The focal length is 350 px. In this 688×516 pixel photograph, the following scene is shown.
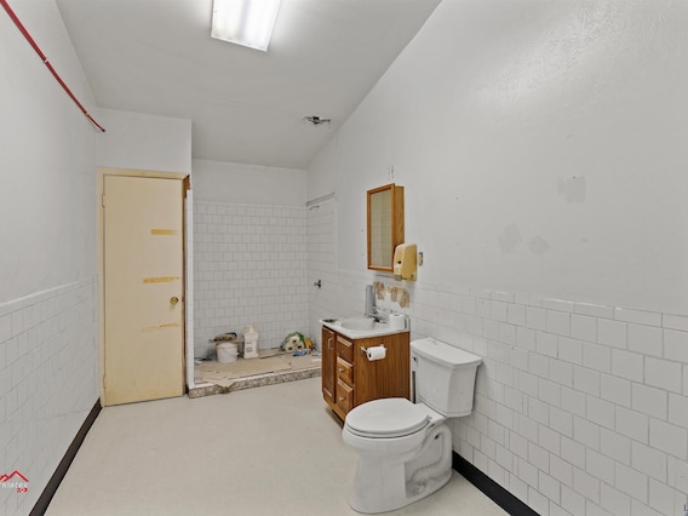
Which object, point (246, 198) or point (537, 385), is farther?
point (246, 198)

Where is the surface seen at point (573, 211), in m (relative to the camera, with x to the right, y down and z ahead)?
(1.00, -0.20, 1.49)

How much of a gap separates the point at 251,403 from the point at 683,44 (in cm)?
356

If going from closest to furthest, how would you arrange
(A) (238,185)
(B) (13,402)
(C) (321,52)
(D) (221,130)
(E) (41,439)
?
(B) (13,402) → (E) (41,439) → (C) (321,52) → (D) (221,130) → (A) (238,185)

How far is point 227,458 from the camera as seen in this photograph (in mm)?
2415

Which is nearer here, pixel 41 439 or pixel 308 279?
pixel 41 439

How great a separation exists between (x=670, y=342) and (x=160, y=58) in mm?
3470

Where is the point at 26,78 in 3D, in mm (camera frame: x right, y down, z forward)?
(-1547, -877, 1732)

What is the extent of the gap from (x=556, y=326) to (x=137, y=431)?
10.1ft

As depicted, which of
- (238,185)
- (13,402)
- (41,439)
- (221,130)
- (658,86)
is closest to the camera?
(658,86)

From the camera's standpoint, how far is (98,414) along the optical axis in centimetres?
311

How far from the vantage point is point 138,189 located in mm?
3346

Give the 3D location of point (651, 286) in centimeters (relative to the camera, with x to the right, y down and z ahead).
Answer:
(111, 10, 124)

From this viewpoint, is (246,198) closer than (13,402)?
No

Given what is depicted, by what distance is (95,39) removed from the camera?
249 cm

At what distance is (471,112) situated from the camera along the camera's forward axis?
205cm

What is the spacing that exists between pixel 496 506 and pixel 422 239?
64.8 inches

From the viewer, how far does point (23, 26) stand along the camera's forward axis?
66.7 inches

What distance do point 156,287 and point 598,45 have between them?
3.69 meters

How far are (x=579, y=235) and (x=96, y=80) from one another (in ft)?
11.8

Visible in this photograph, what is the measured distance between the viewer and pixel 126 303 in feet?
10.9

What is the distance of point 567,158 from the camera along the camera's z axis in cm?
151

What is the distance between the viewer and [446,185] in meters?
2.27
